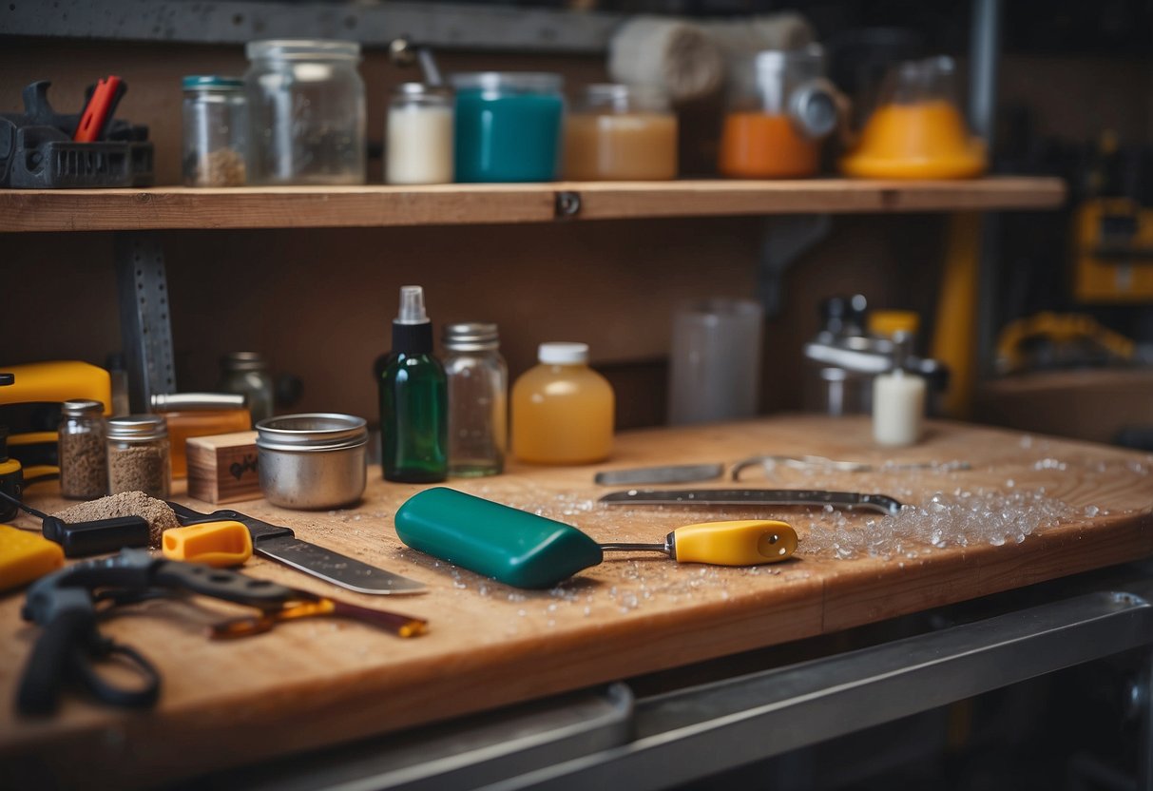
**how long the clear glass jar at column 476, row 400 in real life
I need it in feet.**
0.4

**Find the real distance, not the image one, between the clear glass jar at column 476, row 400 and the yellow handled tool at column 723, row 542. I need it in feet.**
1.0

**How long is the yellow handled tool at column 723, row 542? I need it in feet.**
0.4

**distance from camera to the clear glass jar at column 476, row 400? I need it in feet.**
4.5

